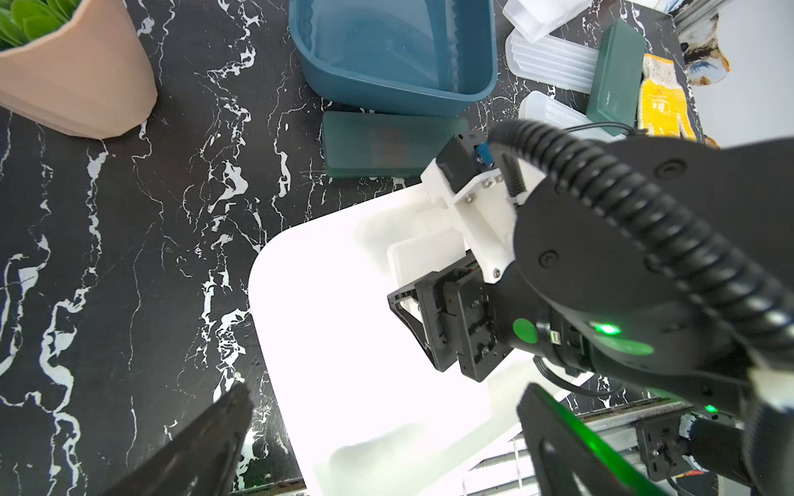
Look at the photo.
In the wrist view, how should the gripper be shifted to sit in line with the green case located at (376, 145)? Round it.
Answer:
1 centimeter to the left and 3 centimeters up in the gripper frame.
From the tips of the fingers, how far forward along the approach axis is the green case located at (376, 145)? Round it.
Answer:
Looks like 28 centimeters.
